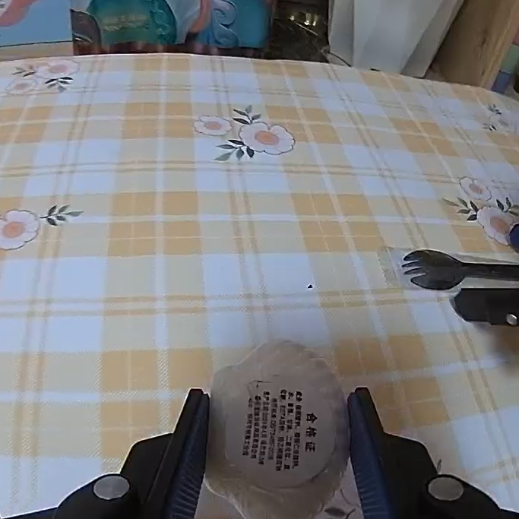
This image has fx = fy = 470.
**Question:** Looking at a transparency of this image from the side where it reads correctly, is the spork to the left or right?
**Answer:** right

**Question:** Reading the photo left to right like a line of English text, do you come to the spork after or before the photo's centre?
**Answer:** after

